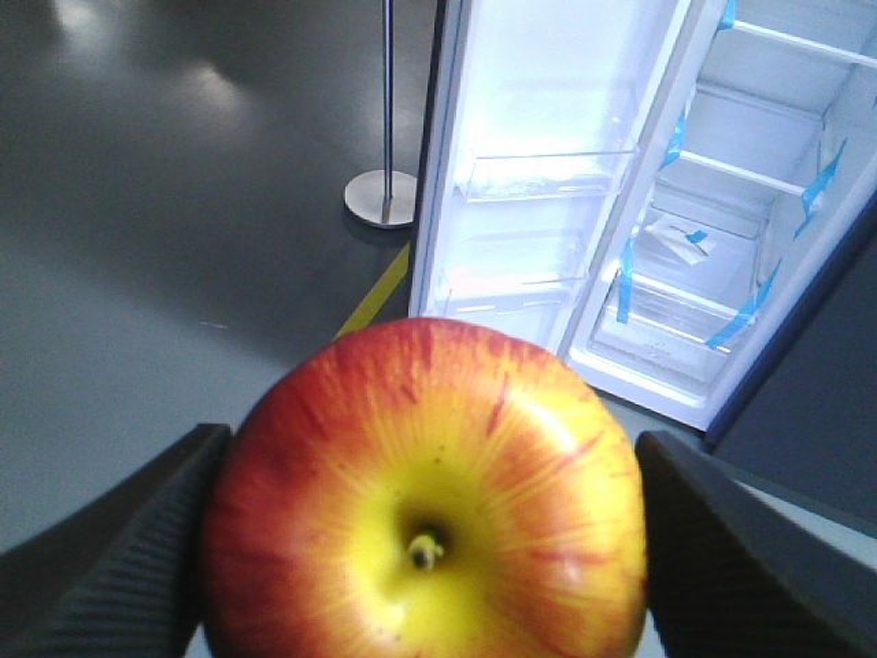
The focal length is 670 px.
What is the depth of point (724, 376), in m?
1.48
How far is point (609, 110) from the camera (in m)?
1.07
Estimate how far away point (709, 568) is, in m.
0.09
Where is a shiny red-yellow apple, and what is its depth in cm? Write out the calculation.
Pixel: (426, 480)
Opposite edges: (214, 488), (640, 488)
Size in pixels = 640 − 214 = 426 px
Real size ≈ 6.3 cm
Distance = focal length × real size ÷ size in pixels = 670 × 6.3 ÷ 426 = 9.9 cm
